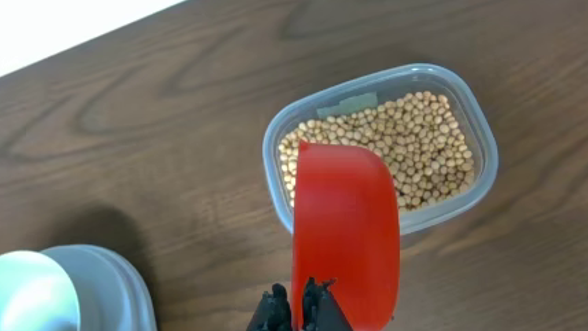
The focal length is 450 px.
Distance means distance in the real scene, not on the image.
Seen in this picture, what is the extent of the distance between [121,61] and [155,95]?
0.217ft

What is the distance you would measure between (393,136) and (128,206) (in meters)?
0.254

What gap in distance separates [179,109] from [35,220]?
0.592 feet

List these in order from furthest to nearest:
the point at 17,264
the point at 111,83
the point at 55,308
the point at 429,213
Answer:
the point at 111,83 → the point at 55,308 → the point at 17,264 → the point at 429,213

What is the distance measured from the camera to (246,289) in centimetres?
37.4

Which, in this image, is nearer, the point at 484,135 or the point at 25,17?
the point at 484,135

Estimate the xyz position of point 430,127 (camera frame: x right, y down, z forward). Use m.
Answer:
(0.105, -0.030, 0.345)

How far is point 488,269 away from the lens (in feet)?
1.150

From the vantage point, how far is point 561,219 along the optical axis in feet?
1.166

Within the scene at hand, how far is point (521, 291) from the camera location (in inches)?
13.41

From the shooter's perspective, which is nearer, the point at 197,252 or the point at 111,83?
the point at 197,252

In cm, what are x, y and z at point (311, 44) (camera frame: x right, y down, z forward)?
(1.7, -12.2, 45.2)

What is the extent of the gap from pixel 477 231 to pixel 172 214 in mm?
265

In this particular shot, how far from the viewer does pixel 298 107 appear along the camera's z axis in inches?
13.61

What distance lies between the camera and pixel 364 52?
439 mm

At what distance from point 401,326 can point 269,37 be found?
30.4 centimetres

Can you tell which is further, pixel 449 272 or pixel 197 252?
pixel 197 252

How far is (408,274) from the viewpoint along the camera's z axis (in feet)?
1.178

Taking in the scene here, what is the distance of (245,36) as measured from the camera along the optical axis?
18.52 inches

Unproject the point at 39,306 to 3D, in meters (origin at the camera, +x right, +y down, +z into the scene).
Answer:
(-0.210, 0.117, 0.360)

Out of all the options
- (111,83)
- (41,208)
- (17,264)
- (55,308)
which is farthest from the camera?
(111,83)

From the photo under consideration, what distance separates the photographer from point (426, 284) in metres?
0.354

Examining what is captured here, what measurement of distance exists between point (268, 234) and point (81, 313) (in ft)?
0.515
